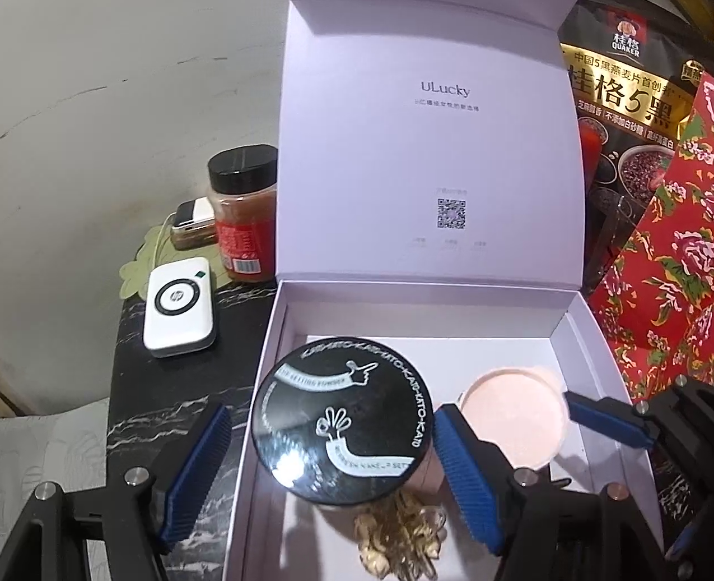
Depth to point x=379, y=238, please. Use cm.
21.6 centimetres.

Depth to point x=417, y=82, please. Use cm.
20.2 centimetres.

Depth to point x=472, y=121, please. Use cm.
20.5 centimetres.

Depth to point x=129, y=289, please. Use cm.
29.1 centimetres.

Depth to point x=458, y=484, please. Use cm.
8.5 centimetres.

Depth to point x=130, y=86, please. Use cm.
25.3 centimetres.

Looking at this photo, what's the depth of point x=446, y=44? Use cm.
19.8 centimetres.

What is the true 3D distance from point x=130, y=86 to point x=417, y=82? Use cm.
28.6 centimetres.

